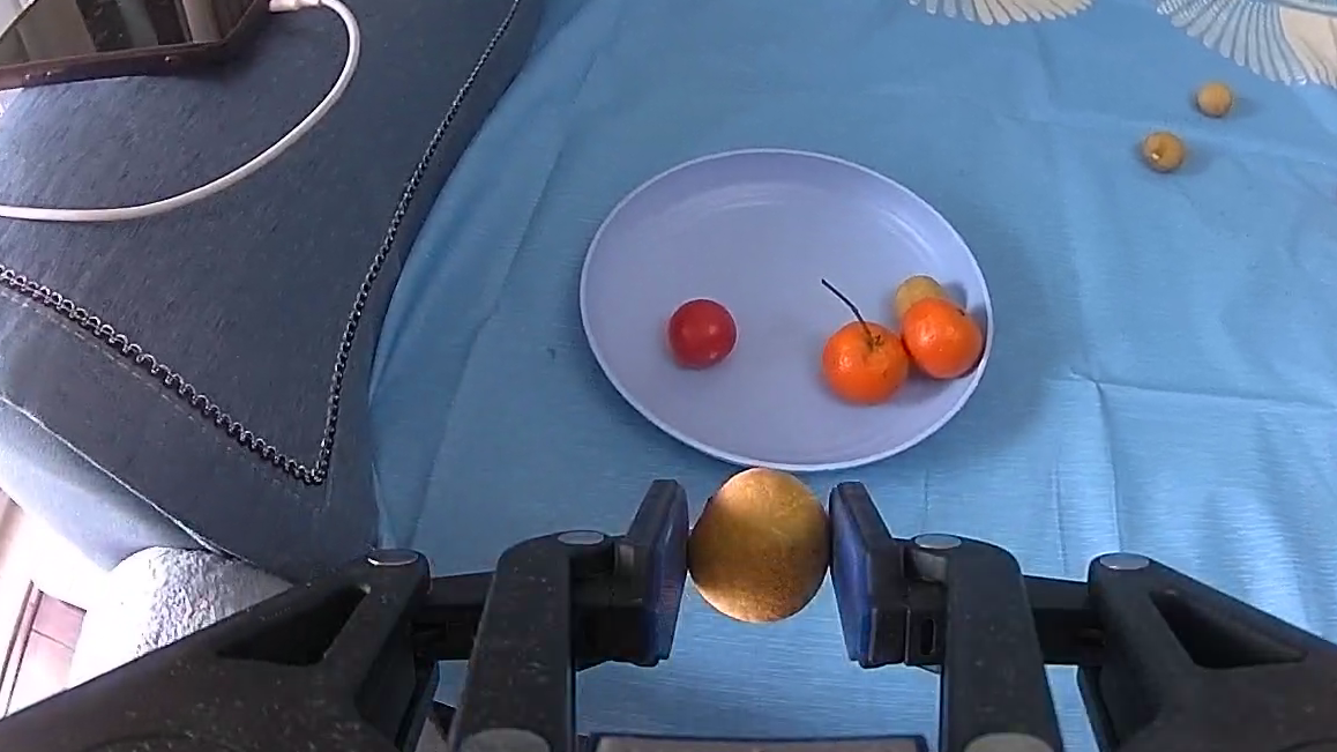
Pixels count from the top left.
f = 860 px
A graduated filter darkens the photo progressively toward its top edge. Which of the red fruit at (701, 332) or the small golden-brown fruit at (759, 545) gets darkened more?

the red fruit

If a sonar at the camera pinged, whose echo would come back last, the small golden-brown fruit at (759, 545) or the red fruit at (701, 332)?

the red fruit

